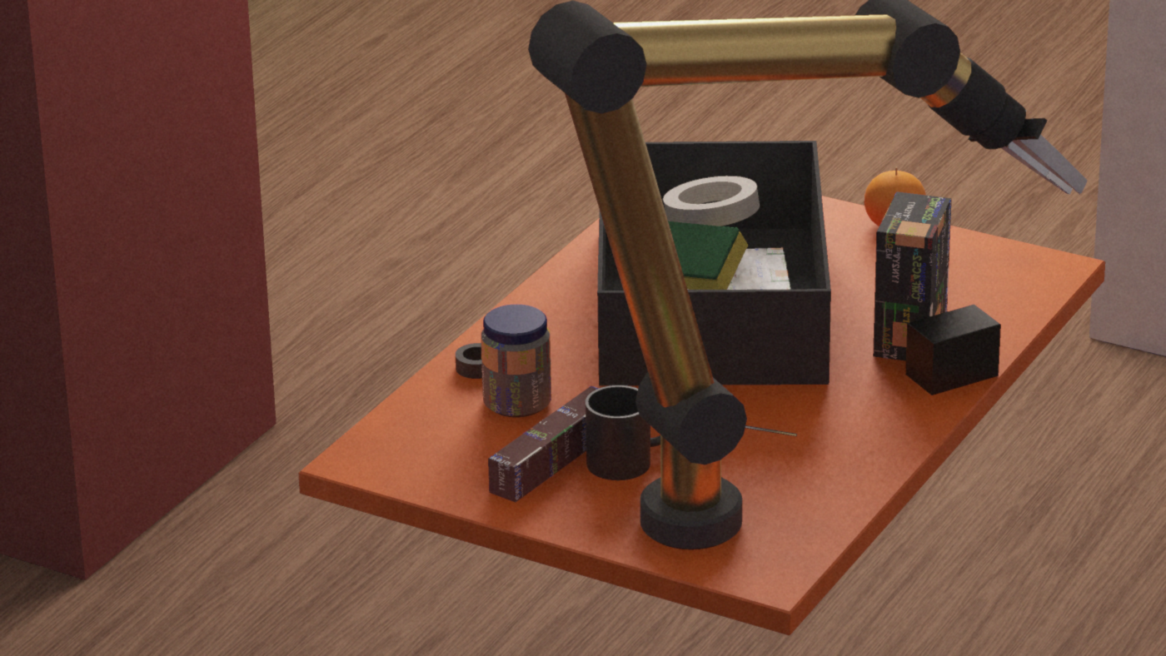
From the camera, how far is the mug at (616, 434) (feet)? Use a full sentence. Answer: Along the camera's viewing axis, the mug at (616, 434) is 12.5 feet out.
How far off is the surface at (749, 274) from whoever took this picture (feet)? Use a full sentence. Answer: The surface at (749, 274) appears at a camera distance of 13.7 feet.
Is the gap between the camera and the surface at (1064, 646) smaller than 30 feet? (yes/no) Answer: yes
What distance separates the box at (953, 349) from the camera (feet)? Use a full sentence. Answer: Relative to the camera, the box at (953, 349) sits at a depth of 13.0 feet.
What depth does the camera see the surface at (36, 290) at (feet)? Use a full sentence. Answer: By my estimate, the surface at (36, 290) is 16.7 feet from the camera.
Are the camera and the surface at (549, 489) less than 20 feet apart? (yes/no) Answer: yes
